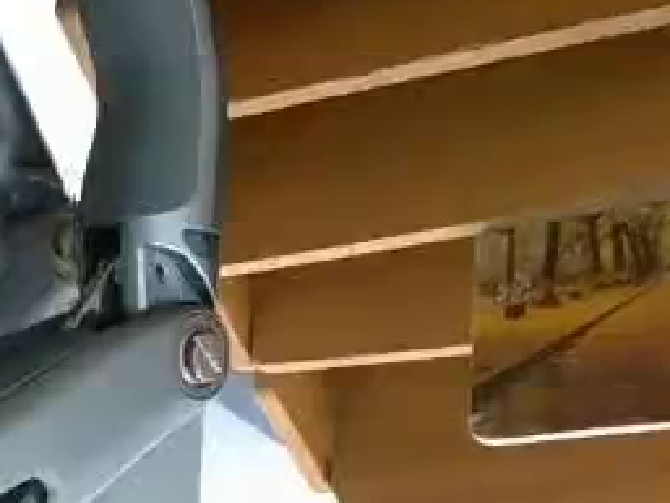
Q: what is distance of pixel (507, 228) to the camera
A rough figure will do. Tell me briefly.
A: The depth of pixel (507, 228) is 17 cm.
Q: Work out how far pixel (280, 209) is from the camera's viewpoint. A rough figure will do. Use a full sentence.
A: The distance from the camera to pixel (280, 209) comes out to 18 cm.
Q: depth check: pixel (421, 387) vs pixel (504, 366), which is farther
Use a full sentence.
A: Comparing pixel (504, 366) and pixel (421, 387), the more distant object is pixel (421, 387).
